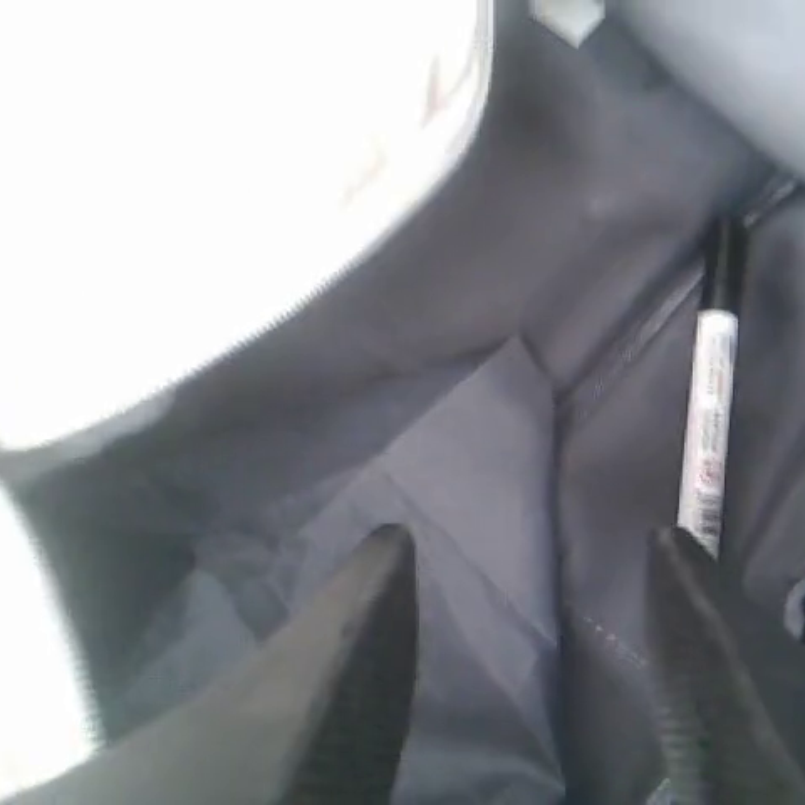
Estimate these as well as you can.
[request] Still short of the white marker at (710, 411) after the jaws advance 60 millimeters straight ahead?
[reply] Yes
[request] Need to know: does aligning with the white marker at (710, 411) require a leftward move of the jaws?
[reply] No
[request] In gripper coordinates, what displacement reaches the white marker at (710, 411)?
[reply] Right by 56 millimeters, down by 31 millimeters and forward by 132 millimeters
